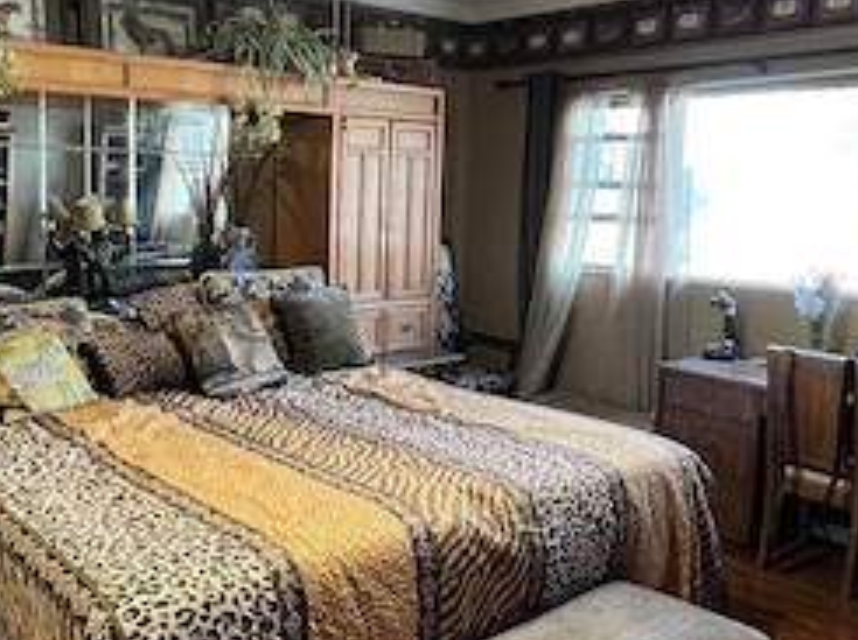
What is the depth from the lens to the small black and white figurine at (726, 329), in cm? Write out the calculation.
Edge pixels: (728, 290), (720, 361)
Physical size parallel to the image plane ≈ 32.0 cm
Size in pixels = √((728 - 720)² + (361 - 290)²) = 71 px
Focal length ≈ 910 px
Depth = focal length × physical size / size in pixels = 910 × 32.0 / 71 = 410.1 cm
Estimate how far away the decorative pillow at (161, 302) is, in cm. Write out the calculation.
Edge pixels: (130, 317), (202, 301)
Physical size parallel to the image plane ≈ 28.8 cm
Size in pixels = √((202 - 130)² + (317 - 301)²) = 74 px
Depth = focal length × physical size / size in pixels = 910 × 28.8 / 74 = 354.2 cm
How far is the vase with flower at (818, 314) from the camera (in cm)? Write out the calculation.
Edge pixels: (818, 268), (818, 350)
Physical size parallel to the image plane ≈ 34.9 cm
Size in pixels = 350 - 268 = 82 px
Depth = focal length × physical size / size in pixels = 910 × 34.9 / 82 = 387.3 cm
